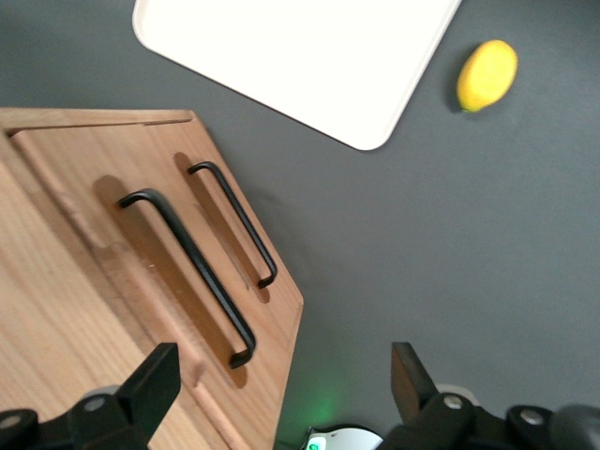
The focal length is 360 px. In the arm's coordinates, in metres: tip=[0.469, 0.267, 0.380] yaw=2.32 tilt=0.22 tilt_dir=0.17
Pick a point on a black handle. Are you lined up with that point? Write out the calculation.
Black handle: at (207, 164)
Where the gripper would land: (330, 179)
Offset right in the picture ≈ -0.132 m
Offset up in the picture ≈ 0.041 m
Picture right, in the arm's axes = (cos(yaw), sin(yaw)) = (cos(2.32), sin(2.32)) = (-0.681, 0.732)
Picture up, in the arm's axes = (-sin(yaw), cos(yaw)) = (-0.732, -0.681)
Move = offset right × picture right + offset up × picture up = -0.132 × (-0.681, 0.732) + 0.041 × (-0.732, -0.681) = (0.060, -0.125) m
Target = tip + move = (0.469, 0.267) + (0.060, -0.125) = (0.529, 0.142) m
Length of the move = √(0.060² + (-0.125)²) = 0.139 m
Lined up (within 0.02 m)? 0.139 ≥ 0.02, so no
